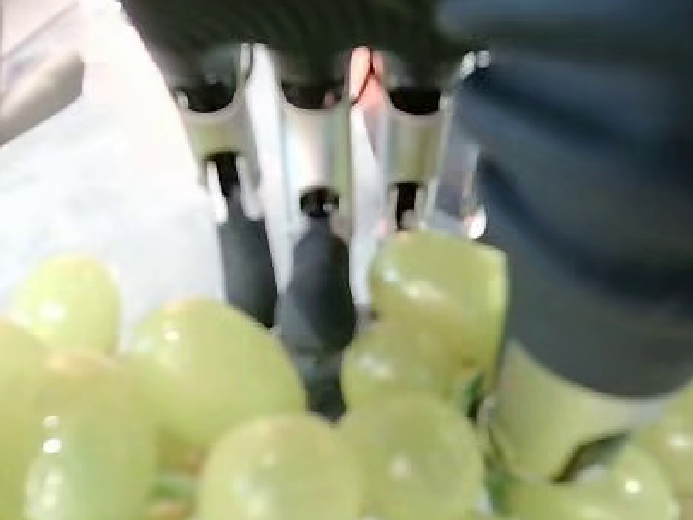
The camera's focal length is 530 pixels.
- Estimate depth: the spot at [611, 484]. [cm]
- Roughly 8.1 centimetres.
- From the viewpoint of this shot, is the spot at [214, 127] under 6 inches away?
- Yes
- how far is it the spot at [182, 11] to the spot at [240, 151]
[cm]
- It comes to 4.3 centimetres.
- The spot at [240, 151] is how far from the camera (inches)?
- I'd say 4.9 inches.
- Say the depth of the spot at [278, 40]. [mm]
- Approximately 87 millimetres.
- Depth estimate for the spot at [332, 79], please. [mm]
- 105 millimetres or so.
